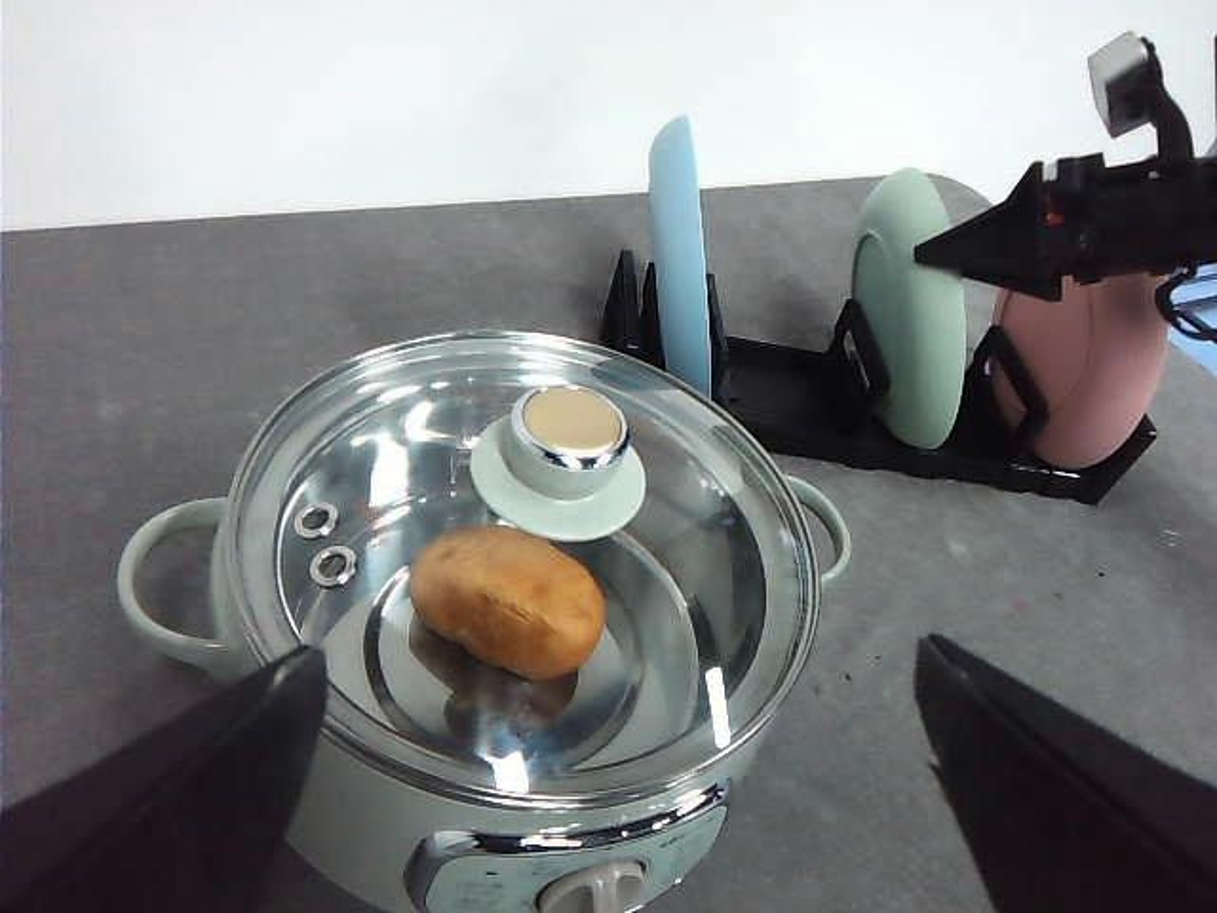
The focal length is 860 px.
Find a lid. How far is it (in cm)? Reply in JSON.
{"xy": [356, 474], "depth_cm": 38.9}
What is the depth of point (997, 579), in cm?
60.8
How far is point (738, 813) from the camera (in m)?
0.44
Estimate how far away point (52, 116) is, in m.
0.60
